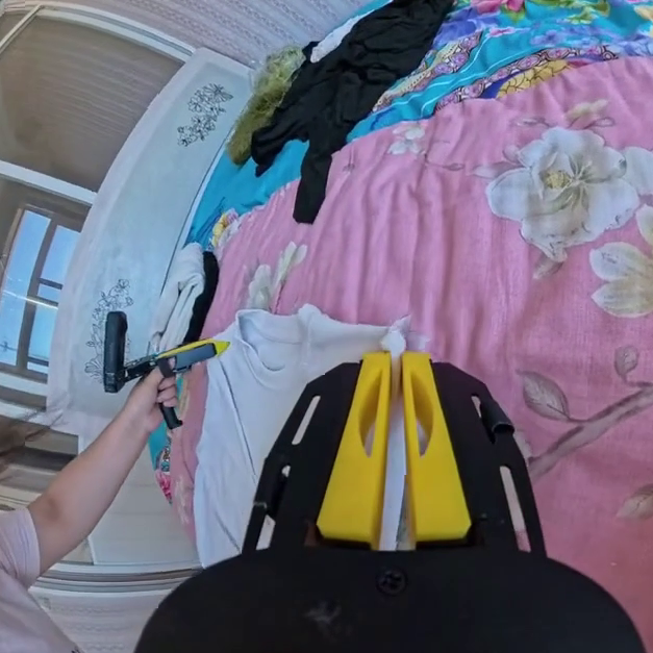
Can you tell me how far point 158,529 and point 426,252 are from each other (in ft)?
5.619

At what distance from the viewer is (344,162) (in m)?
0.344

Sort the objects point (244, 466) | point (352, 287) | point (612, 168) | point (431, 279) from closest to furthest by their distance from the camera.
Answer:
1. point (612, 168)
2. point (431, 279)
3. point (352, 287)
4. point (244, 466)

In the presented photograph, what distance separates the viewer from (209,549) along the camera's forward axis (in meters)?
0.403

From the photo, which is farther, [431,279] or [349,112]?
[349,112]

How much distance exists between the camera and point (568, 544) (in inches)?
3.46

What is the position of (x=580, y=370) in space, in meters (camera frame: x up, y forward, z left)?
(-0.020, 0.109, -0.126)

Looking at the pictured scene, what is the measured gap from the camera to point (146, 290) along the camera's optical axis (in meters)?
1.049

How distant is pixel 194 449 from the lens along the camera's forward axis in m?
0.537

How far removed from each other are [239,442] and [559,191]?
1.445 feet

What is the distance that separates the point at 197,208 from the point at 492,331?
1239mm

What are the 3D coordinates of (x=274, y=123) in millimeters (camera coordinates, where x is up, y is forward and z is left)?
(449, 582, 137)

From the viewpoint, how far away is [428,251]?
0.682 feet

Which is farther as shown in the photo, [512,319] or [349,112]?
[349,112]

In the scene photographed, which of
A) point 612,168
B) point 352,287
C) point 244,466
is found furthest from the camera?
point 244,466

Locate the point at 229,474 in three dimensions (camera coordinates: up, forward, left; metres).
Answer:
(-0.206, 0.388, 0.149)

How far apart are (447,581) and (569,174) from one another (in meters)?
0.211

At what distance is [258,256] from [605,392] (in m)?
0.466

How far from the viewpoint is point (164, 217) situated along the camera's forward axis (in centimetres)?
107.0

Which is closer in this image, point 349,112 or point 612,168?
point 612,168

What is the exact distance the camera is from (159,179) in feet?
3.445

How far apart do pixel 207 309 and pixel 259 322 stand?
0.295 m

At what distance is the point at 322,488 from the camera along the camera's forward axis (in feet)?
0.215
